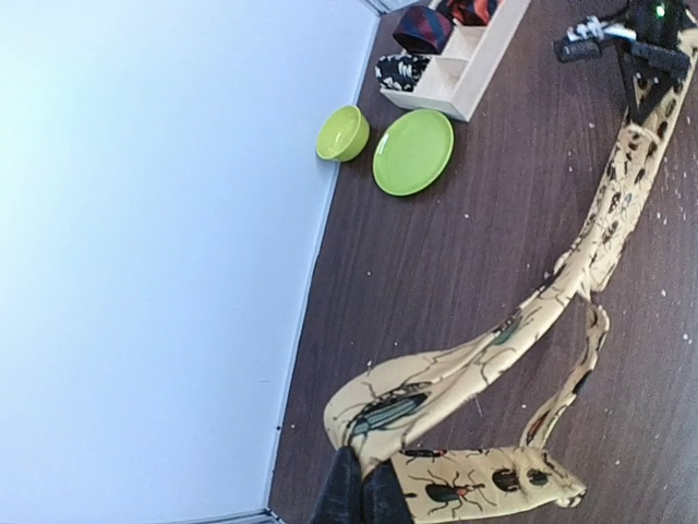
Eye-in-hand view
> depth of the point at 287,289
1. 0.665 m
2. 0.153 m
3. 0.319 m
1. 0.665 m
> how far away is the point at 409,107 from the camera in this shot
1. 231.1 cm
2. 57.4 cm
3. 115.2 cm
2. 57.4 cm
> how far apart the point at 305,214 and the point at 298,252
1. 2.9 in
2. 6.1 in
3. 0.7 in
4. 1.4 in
1. 2.9 in
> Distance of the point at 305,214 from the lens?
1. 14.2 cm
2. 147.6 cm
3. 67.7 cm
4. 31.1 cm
3. 67.7 cm
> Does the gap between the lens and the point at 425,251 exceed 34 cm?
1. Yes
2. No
1. Yes
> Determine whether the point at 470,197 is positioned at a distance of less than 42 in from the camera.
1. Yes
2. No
1. Yes
